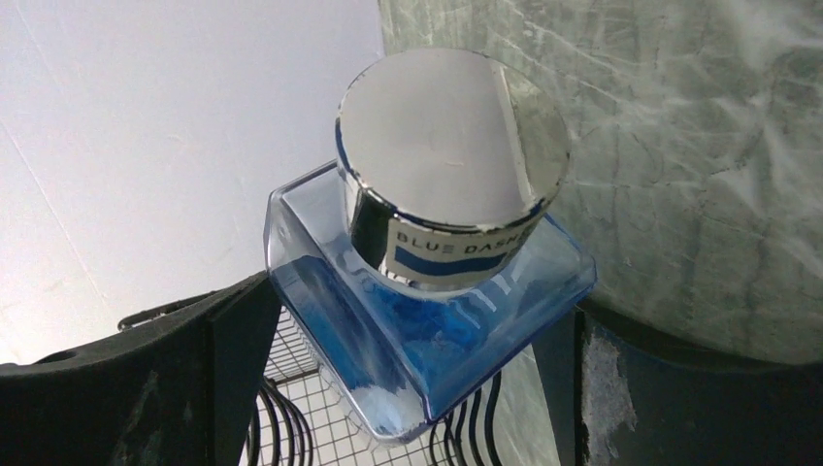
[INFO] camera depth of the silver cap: 7.3 centimetres
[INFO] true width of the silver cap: 3.9 centimetres
